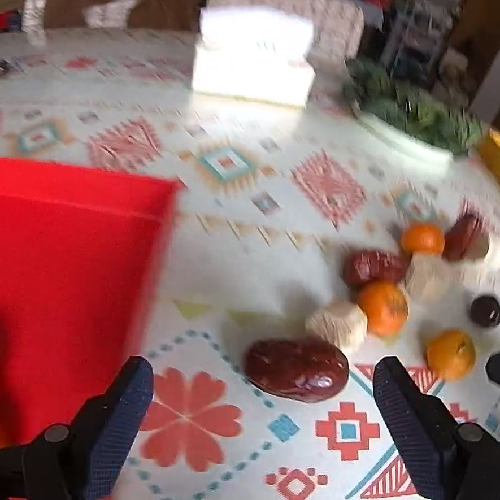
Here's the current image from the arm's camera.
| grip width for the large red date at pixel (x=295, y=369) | 30 mm |
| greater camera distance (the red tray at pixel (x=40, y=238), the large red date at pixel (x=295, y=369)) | The red tray |
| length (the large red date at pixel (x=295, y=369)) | 52 mm |
